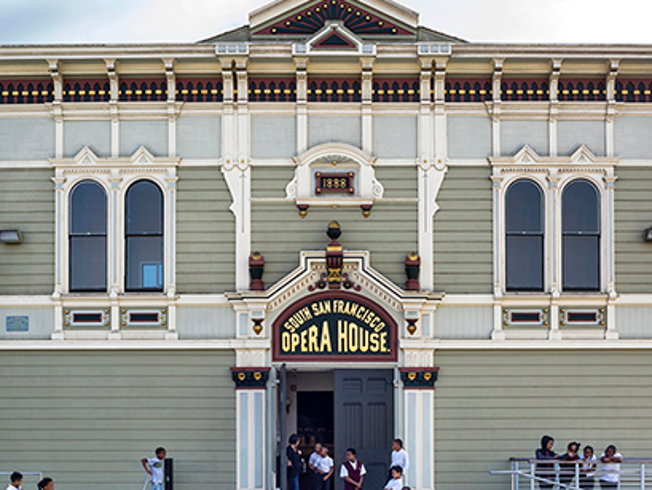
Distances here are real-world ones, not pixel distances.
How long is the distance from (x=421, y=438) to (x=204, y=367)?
14.7 ft

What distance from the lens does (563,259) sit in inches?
698

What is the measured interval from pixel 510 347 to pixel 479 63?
570cm

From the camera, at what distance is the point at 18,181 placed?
17902 millimetres

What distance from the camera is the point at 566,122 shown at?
58.8 ft

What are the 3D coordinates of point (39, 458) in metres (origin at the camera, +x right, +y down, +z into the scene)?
(-5.61, 4.18, 17.17)

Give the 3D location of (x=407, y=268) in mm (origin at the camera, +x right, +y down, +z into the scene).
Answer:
(1592, 469, 17208)

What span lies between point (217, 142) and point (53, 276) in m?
4.23

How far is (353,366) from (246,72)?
6.24 m

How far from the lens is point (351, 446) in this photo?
17191 mm

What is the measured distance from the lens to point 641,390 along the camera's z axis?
56.8 feet

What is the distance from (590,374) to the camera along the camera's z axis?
17.3 meters

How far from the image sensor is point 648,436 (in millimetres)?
17194

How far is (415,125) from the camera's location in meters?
17.9

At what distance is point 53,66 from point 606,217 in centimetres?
1142

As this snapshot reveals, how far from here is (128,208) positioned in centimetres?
1782

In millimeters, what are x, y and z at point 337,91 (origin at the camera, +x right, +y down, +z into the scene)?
(228, -3098, 17950)

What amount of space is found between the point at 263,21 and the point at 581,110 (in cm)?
669
